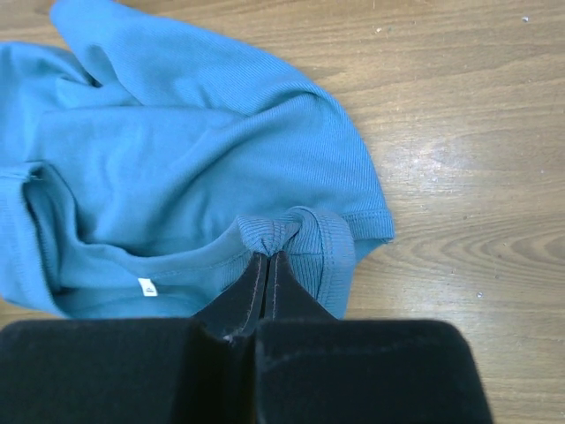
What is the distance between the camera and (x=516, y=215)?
0.240 m

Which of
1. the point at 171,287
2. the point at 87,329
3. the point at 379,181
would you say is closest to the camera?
the point at 87,329

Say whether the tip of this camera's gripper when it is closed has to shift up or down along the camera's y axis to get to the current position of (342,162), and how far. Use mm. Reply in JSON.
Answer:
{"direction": "up", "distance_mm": 55}

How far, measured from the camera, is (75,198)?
10.07 inches

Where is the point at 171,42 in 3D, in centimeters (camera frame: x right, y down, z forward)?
(-8.3, -12.5, 25.2)

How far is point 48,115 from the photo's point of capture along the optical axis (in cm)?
24.3

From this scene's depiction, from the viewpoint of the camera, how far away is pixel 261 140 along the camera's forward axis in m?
0.244

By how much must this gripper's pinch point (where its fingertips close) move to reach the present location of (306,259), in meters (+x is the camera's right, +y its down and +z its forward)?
(0.017, 0.003, 0.024)

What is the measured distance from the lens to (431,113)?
0.814ft

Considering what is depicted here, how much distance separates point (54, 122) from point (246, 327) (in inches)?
9.79

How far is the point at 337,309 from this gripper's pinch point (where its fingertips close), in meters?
0.058

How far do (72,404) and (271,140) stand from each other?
0.226m

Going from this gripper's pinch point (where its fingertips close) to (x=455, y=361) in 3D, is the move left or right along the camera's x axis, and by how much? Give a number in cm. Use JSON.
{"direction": "right", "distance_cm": 2.2}

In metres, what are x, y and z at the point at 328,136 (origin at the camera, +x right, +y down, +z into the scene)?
(0.031, -0.054, 0.244)

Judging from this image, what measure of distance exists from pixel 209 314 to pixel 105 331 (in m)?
0.050

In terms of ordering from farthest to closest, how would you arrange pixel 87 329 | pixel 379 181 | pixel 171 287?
1. pixel 171 287
2. pixel 379 181
3. pixel 87 329

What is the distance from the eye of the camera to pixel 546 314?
0.238m

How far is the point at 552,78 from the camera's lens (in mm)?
235

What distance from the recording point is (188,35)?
0.250 meters

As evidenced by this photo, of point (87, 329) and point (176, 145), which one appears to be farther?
point (176, 145)

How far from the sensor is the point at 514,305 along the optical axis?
24.2 cm

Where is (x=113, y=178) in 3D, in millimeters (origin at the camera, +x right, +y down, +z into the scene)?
(-122, -25, 245)

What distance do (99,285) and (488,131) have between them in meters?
0.306

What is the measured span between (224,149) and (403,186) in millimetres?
131

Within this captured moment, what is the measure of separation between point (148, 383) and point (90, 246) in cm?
25.4

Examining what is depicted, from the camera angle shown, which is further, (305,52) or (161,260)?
(305,52)
